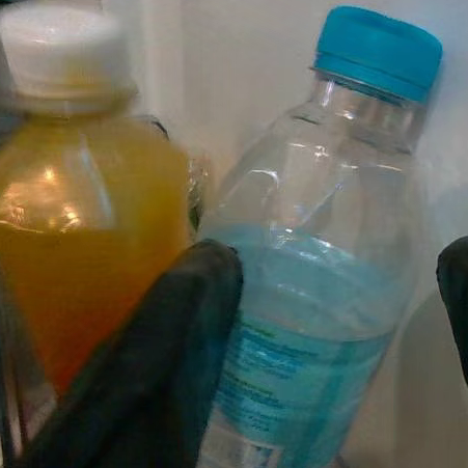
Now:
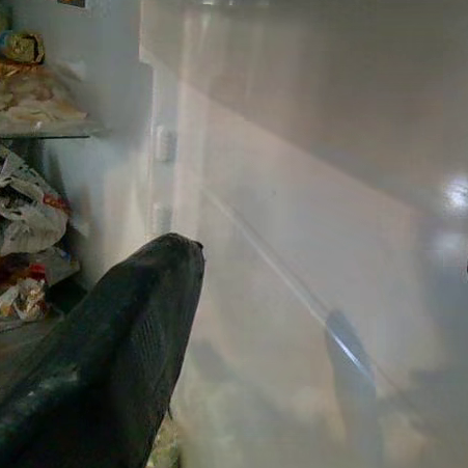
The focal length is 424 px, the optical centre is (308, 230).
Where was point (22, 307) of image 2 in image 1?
out of view
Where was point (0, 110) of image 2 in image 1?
out of view
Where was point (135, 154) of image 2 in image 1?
out of view
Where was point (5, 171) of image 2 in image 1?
out of view
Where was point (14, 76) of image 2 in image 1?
out of view
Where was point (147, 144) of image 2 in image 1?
out of view
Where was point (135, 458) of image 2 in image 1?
on the gripper
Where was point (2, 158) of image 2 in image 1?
out of view
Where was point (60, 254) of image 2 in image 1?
out of view
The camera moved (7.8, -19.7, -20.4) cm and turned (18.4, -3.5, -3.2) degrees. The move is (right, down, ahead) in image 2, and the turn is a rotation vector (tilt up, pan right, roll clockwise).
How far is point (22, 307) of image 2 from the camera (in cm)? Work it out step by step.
In image 1: out of view, so can't triangulate
Depth: about 55.4 cm
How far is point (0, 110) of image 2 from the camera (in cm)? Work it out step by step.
In image 1: out of view, so can't triangulate
Depth: about 46.8 cm
